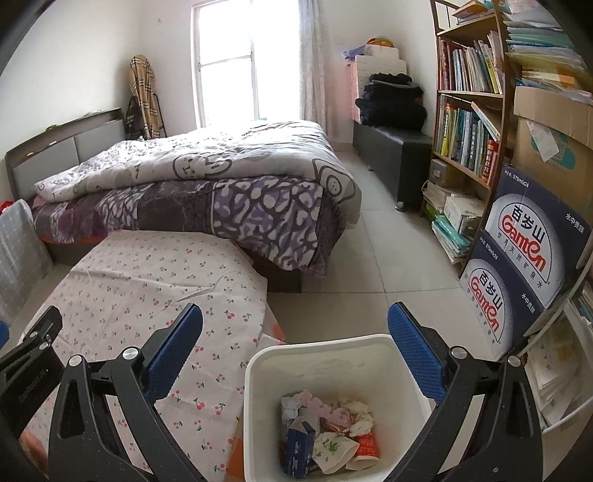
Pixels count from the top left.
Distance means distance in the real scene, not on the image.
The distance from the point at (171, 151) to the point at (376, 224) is 36.9 inches.
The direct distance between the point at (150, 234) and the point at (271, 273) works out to 14.7 inches.
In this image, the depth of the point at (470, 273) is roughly 24.5 inches.
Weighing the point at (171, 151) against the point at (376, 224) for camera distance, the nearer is the point at (171, 151).
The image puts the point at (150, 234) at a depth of 20.9 inches.
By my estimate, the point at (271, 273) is 26.8 inches from the camera.
